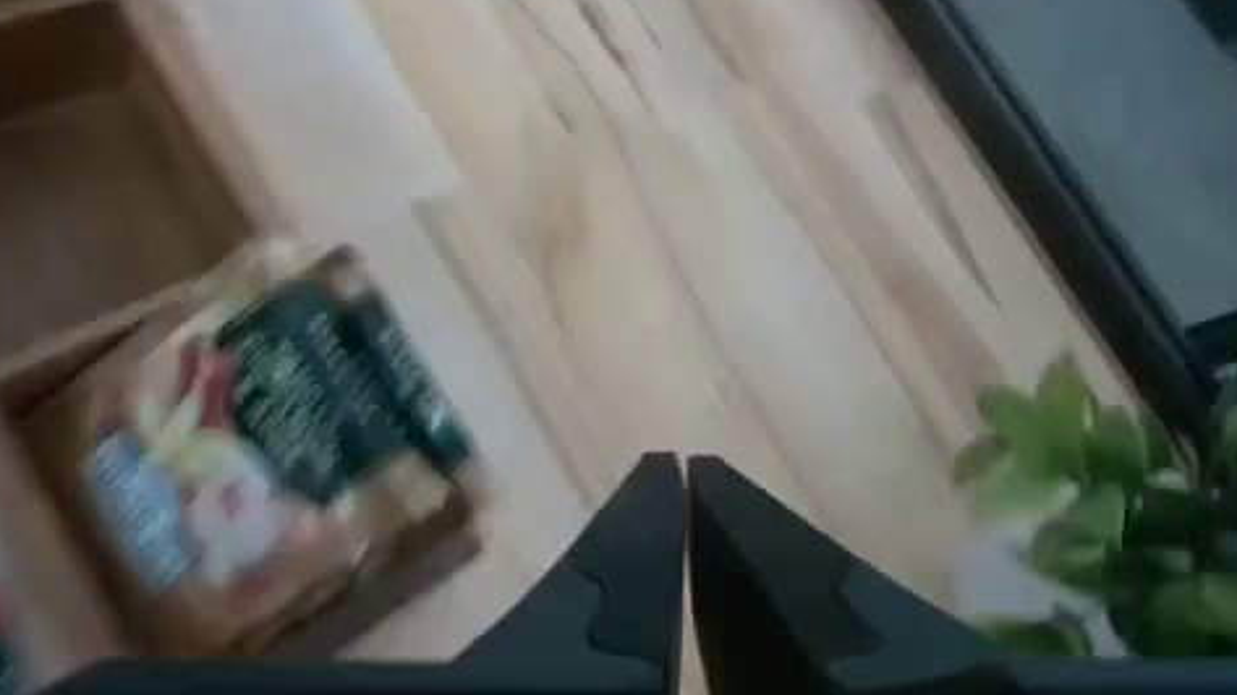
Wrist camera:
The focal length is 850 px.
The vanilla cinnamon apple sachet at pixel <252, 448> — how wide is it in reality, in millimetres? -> 77 millimetres
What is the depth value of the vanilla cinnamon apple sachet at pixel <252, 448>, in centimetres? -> 16.7 centimetres
